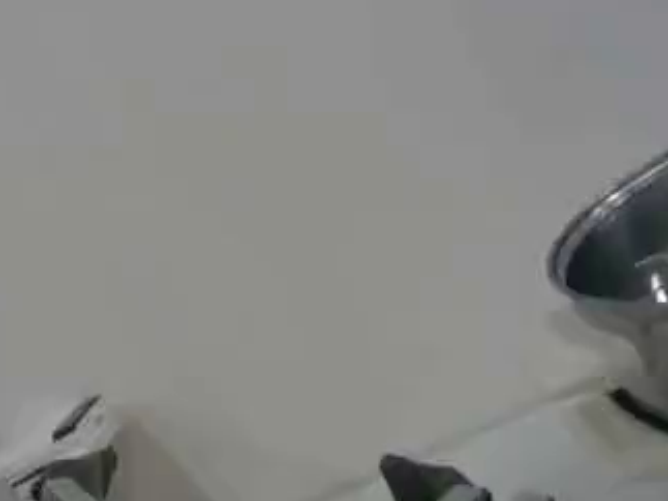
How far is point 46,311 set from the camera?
74.5 cm

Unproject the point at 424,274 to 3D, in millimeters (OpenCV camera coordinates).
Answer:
(90, 26, 726)

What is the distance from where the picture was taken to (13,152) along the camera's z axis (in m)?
0.714

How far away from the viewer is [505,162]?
69.8cm

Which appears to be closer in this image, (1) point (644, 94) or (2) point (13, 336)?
(1) point (644, 94)

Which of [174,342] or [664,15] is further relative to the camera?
[174,342]

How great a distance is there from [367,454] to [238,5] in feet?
1.623

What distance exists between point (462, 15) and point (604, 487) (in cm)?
42.8

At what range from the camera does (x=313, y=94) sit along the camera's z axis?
69.2cm

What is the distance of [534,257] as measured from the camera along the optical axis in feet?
2.359

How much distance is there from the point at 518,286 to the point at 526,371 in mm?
92

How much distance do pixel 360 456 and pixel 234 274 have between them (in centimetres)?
25.0

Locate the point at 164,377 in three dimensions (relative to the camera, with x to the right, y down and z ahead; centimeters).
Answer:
(-19.4, 14.6, 75.7)

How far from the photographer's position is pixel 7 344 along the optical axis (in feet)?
2.468

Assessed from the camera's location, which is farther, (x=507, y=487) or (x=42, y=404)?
(x=42, y=404)

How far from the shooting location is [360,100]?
69.1 centimetres

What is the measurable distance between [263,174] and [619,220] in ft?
1.135

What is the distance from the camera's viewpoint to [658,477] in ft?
1.219

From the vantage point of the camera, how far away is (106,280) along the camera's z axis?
737 mm

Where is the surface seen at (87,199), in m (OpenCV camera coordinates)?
(-0.270, -0.056, 0.721)

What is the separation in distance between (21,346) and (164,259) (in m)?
0.209
